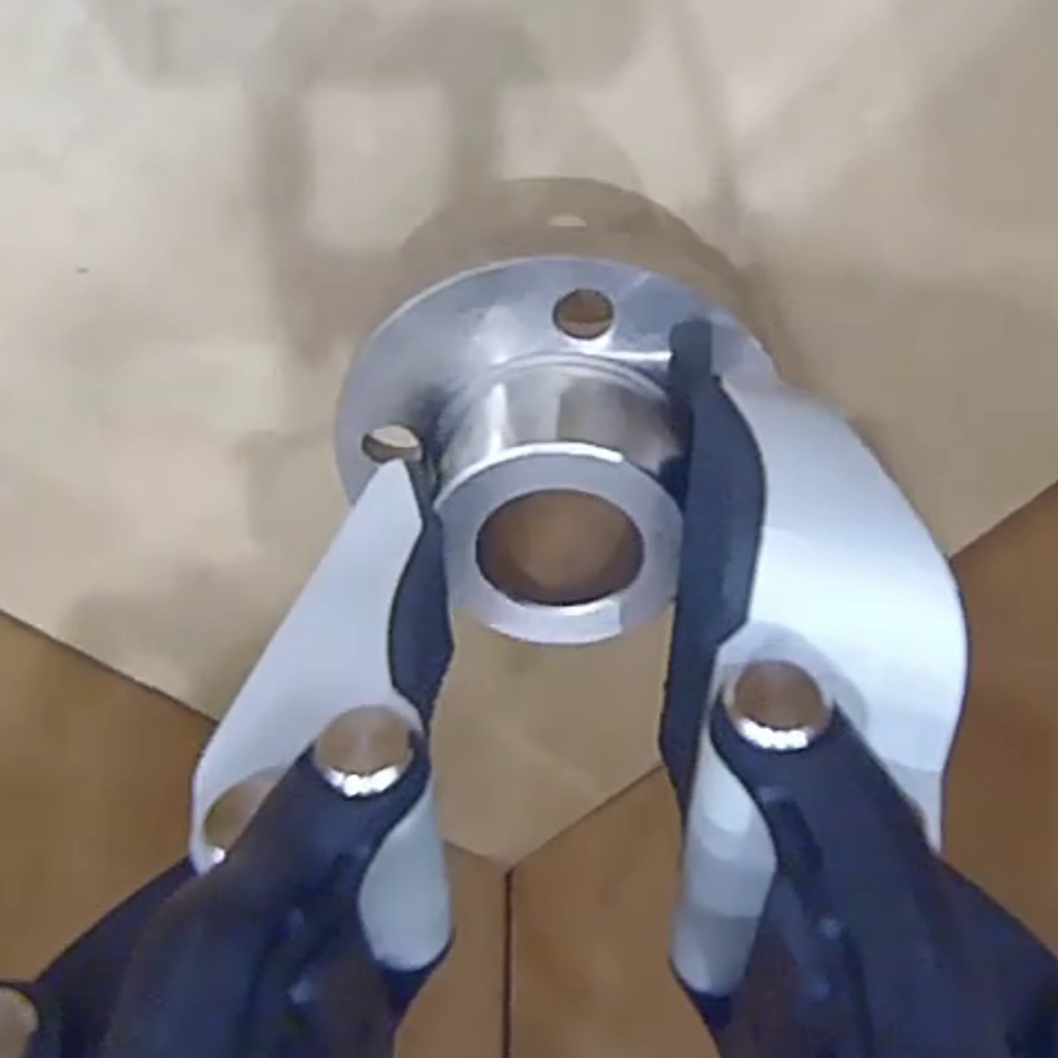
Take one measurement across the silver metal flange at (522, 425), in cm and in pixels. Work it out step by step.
Physical span ≈ 4.2 cm
Endpoints: (355, 359), (668, 484)
Span in pixels = √((668 − 355)² + (484 − 359)²) = 337 px
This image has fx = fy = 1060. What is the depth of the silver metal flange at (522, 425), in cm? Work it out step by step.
Depth = focal length × physical span / span in pixels = 1060 × 4.2 / 337 = 13.2 cm
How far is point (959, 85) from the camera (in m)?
0.136
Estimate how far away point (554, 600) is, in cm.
14.0
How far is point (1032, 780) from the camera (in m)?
0.149
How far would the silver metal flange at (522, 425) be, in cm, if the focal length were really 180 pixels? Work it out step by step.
Depth = focal length × physical span / span in pixels = 180 × 4.2 / 337 = 2.2 cm
